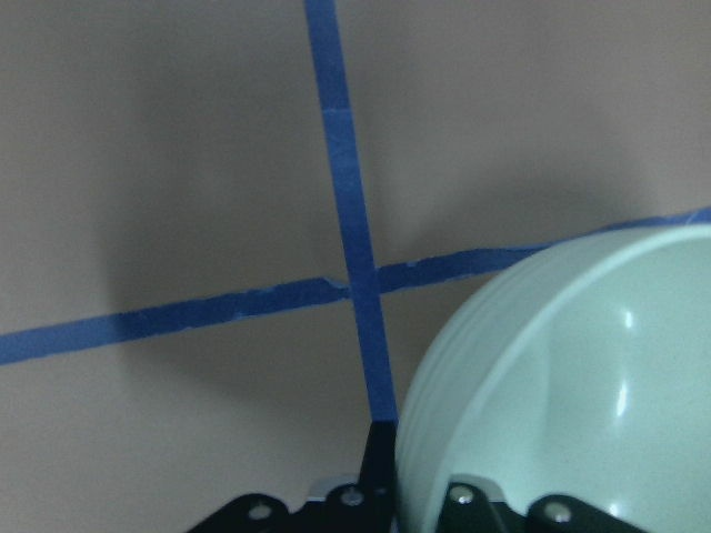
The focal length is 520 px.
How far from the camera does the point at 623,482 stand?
16.7 centimetres

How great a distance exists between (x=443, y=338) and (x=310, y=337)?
0.186 feet

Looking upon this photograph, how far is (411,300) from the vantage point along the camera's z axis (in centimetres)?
18.5

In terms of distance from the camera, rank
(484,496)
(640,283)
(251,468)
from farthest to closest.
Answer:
(251,468) → (640,283) → (484,496)

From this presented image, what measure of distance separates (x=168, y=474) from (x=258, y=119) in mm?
125

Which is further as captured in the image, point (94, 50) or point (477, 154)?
point (477, 154)

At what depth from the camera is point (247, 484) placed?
184mm

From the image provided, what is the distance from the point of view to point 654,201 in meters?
0.202

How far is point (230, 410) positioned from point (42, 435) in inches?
2.37

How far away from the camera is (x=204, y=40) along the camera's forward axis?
0.531 ft

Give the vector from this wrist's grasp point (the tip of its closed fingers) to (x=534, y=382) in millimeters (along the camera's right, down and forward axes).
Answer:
(43, -22, 2)

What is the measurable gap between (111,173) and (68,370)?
0.214 feet

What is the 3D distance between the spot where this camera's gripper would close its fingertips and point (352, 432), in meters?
0.031

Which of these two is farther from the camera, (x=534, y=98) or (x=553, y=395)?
(x=534, y=98)

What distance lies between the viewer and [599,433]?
0.549 ft

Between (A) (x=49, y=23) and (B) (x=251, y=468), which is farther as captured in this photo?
(B) (x=251, y=468)

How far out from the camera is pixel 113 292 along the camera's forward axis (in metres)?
0.167

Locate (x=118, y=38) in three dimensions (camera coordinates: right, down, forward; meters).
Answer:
(-0.073, -0.070, 0.157)

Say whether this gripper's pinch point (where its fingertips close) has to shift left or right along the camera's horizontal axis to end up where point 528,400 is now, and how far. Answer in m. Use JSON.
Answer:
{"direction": "right", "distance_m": 0.041}

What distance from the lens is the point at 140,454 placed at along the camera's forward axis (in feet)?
0.575

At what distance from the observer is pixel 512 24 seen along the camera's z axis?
18.1 centimetres

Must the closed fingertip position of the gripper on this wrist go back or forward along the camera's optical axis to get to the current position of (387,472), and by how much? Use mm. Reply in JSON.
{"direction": "back", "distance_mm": 34}

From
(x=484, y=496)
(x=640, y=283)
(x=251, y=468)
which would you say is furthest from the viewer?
(x=251, y=468)

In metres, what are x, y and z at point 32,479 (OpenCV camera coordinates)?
(-0.108, 0.070, 0.169)

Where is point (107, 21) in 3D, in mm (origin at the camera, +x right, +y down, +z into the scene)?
(-76, -75, 156)

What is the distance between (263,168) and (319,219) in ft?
0.082

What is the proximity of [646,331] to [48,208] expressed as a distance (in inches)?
7.44
